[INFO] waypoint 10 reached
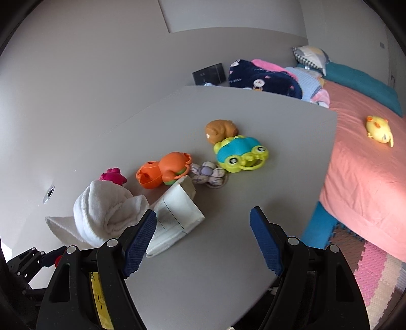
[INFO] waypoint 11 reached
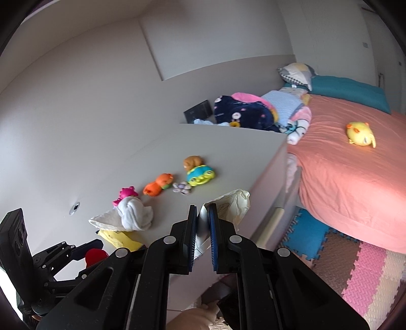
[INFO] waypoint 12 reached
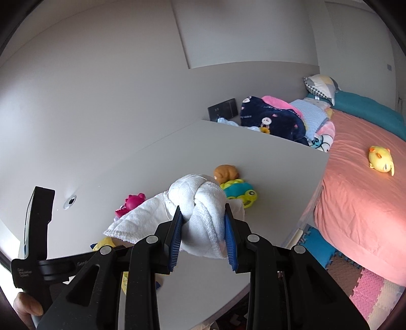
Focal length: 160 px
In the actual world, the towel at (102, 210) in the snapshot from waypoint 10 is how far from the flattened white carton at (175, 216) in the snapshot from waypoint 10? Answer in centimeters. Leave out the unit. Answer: 5.9
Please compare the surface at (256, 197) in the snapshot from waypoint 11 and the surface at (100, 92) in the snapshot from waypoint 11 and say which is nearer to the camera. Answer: surface at (256, 197) in the snapshot from waypoint 11
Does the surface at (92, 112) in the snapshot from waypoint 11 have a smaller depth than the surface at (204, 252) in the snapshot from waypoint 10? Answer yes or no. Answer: No.
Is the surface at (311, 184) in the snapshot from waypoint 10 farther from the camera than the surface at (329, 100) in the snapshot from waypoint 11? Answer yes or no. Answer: No.
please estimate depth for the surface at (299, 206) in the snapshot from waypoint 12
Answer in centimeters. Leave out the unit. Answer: 20.8
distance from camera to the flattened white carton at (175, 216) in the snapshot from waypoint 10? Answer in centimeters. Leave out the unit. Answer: 12.2
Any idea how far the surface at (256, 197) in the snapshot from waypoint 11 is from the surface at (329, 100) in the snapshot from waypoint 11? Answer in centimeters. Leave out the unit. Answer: 158.3
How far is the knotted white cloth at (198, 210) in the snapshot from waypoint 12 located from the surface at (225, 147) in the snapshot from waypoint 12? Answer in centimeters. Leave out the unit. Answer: 30.8
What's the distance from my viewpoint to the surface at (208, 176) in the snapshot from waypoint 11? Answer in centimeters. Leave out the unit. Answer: 30.1
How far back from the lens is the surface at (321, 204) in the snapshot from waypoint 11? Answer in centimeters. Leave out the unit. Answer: 66.3
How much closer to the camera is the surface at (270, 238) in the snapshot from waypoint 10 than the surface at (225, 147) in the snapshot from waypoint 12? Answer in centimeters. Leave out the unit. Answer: 32.0
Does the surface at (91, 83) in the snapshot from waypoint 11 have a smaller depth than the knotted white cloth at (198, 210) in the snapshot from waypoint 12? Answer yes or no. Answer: No.
